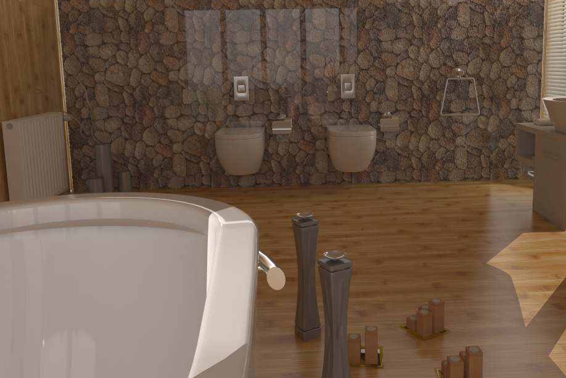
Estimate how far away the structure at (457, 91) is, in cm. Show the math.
Edges: (458, 67), (458, 115)
Actual size ≈ 39.5 cm
Apparent size = 115 - 67 = 48 px
Focal length ≈ 550 px
Depth = focal length * actual size / apparent size = 550 * 39.5 / 48 = 452.6 cm
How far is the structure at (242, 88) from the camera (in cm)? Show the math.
Edges: (240, 76), (241, 100)
Actual size ≈ 20.1 cm
Apparent size = sqrt((241 - 240)^2 + (100 - 76)^2) = 24 px
Depth = focal length * actual size / apparent size = 550 * 20.1 / 24 = 460.6 cm
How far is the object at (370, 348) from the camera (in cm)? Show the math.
Edges: (366, 325), (365, 366)
Actual size ≈ 14.3 cm
Apparent size = sqrt((366 - 365)^2 + (366 - 325)^2) = 41 px
Depth = focal length * actual size / apparent size = 550 * 14.3 / 41 = 191.8 cm
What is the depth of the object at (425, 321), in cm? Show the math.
Edges: (400, 327), (443, 314)
Actual size ≈ 17.6 cm
Apparent size = sqrt((443 - 400)^2 + (327 - 314)^2) = 45 px
Depth = focal length * actual size / apparent size = 550 * 17.6 / 45 = 215.1 cm
